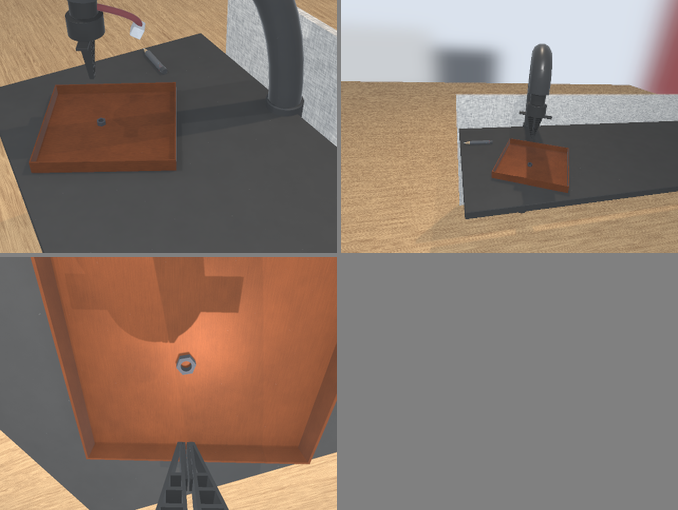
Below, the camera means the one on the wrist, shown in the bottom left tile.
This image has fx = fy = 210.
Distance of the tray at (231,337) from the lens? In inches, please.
8.9 inches
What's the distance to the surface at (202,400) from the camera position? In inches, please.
10.5 inches
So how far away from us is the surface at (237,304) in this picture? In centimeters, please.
21.1 centimeters
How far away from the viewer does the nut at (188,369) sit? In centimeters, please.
24.0 centimeters
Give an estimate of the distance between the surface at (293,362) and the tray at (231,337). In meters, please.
0.077 meters
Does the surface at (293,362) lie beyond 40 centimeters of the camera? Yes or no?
no
